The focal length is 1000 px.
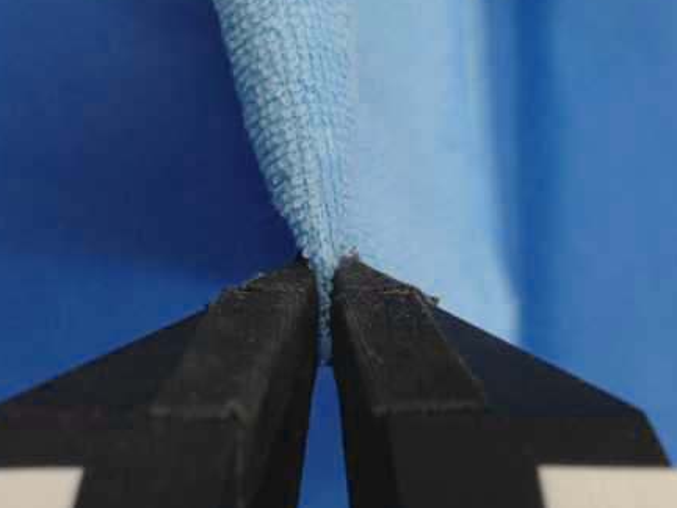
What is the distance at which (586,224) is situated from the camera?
31.0 cm

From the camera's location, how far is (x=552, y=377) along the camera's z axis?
0.104 m

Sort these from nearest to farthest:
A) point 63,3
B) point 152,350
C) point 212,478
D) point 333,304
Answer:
point 212,478
point 152,350
point 333,304
point 63,3

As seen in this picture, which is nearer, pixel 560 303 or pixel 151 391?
pixel 151 391

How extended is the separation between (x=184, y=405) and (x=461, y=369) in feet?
0.098

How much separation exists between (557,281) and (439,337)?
0.198 m

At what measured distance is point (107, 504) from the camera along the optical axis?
0.076 meters

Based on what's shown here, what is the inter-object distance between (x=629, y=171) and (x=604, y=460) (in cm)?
24.2

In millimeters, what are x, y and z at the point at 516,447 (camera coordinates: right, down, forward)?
(16, 17, 89)

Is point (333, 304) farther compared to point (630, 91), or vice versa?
point (630, 91)

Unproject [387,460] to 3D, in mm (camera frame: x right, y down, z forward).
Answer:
(5, 19, 94)

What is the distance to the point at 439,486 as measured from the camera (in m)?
0.087

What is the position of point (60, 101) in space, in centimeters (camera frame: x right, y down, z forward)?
(-8.3, -4.6, 29.5)

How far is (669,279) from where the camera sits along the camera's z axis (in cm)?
31.2

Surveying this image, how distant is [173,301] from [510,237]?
0.337 feet

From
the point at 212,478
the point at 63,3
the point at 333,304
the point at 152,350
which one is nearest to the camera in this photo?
the point at 212,478

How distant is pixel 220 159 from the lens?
0.975 ft

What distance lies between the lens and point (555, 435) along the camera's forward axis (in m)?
0.090

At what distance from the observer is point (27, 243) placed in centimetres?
29.3

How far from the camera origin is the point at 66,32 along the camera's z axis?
11.64 inches

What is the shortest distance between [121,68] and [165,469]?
23.0 cm

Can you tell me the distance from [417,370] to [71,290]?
0.681 feet

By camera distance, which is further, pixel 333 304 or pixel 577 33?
pixel 577 33
